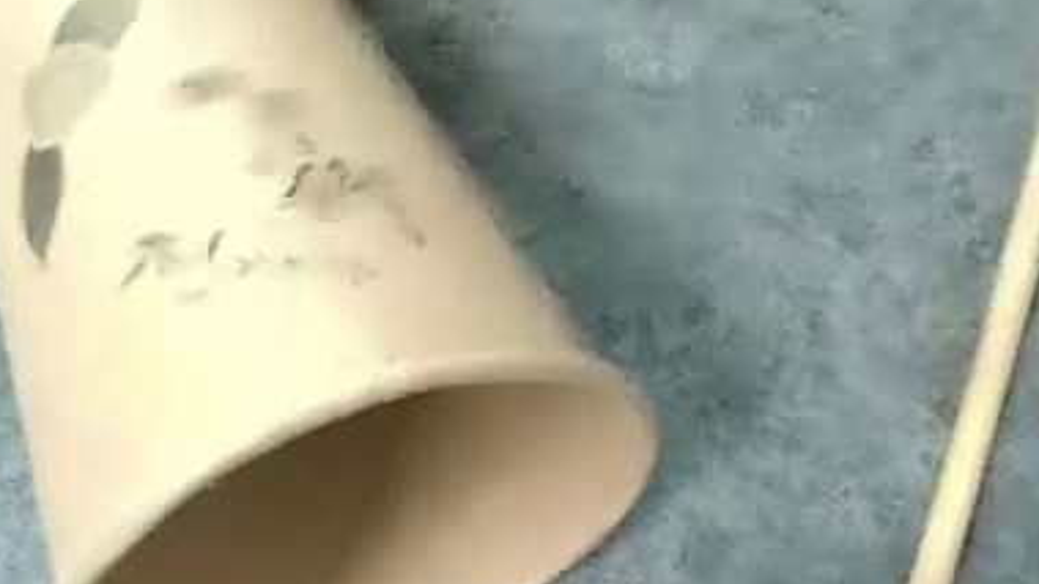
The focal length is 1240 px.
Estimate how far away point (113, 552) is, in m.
0.107
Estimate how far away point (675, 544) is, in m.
0.158
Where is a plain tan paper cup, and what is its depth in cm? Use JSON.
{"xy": [346, 489], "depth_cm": 15.9}
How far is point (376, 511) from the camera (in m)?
0.159
